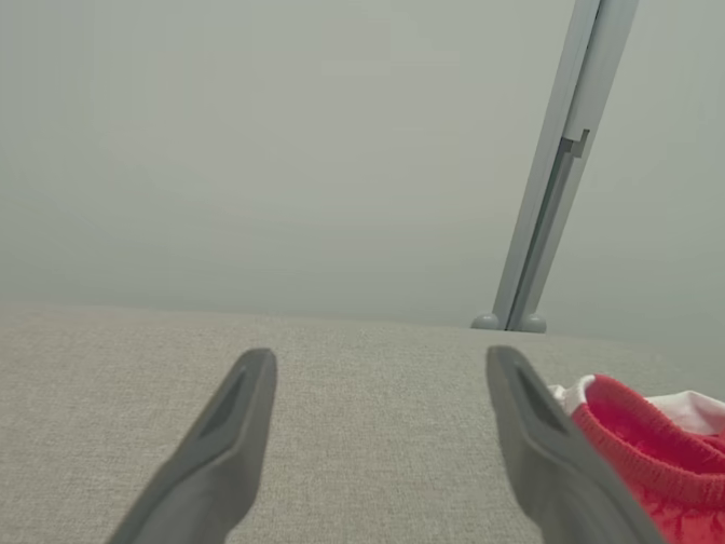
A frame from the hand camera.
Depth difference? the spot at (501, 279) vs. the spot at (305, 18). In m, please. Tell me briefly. Just about 0.152 m.
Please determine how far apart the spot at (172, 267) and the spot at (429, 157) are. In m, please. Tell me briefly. Straight line: 0.341 m.
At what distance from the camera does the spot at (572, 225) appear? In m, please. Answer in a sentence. The camera is 0.710 m from the spot at (572, 225).
